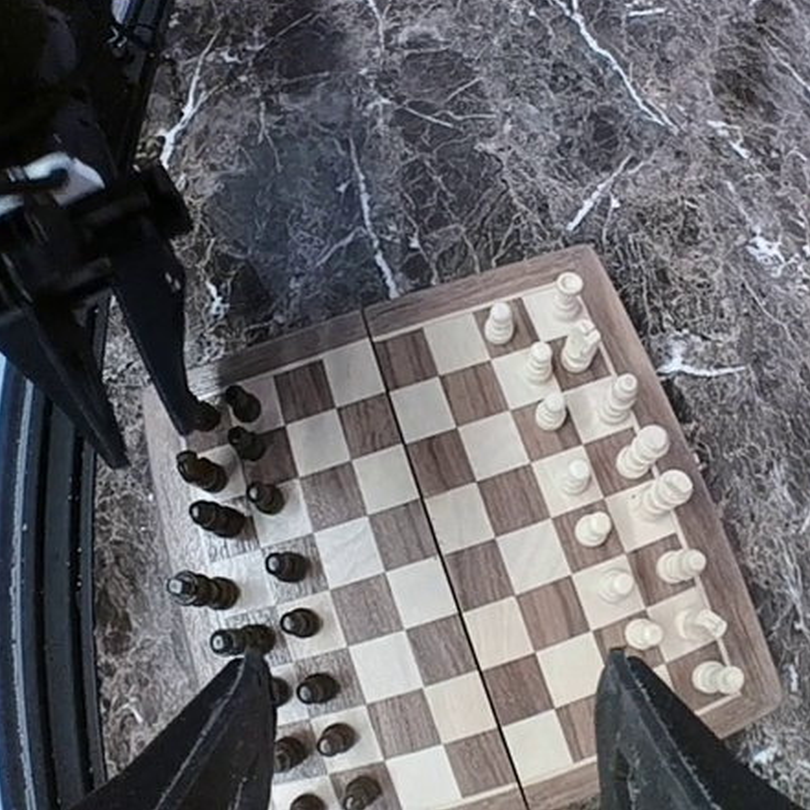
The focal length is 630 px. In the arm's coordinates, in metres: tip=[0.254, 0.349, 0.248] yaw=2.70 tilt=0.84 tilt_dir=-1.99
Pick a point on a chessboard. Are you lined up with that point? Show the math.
Chessboard: pixel (472, 619)
Going straight down, the gripper lands at: (448, 645)
Error right in the image ~ 0.011 m
Error up in the image ~ 0.013 m
Image right, in the arm's axes = (cos(yaw), sin(yaw)) = (cos(2.70), sin(2.70)) = (-0.904, 0.427)
Image up, in the arm's axes = (-sin(yaw), cos(yaw)) = (-0.427, -0.904)
Move = error right * image right + error up * image up = 0.011 * (-0.904, 0.427) + 0.013 * (-0.427, -0.904) = (-0.015, -0.007) m
Goal = tip + move = (0.254, 0.349) + (-0.015, -0.007) = (0.239, 0.342) m
Length of the move = sqrt((-0.015)**2 + (-0.007)**2) = 0.017 m
Lined up (within 0.02 m)? 0.017 < 0.02, so yes
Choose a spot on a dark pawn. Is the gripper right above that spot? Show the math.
Dark pawn: pixel (202, 472)
Going straight down, the gripper lands at: (448, 645)
Error right in the image ~ -0.128 m
Error up in the image ~ 0.086 m
Image right, in the arm's axes = (cos(yaw), sin(yaw)) = (cos(2.70), sin(2.70)) = (-0.904, 0.427)
Image up, in the arm's axes = (-sin(yaw), cos(yaw)) = (-0.427, -0.904)
Move = error right * image right + error up * image up = -0.128 * (-0.904, 0.427) + 0.086 * (-0.427, -0.904) = (0.079, -0.132) m
Goal = tip + move = (0.254, 0.349) + (0.079, -0.132) = (0.333, 0.217) m
Length of the move = sqrt(0.079**2 + (-0.132)**2) = 0.154 m
Lined up (within 0.02 m)? 0.154 >= 0.02, so no
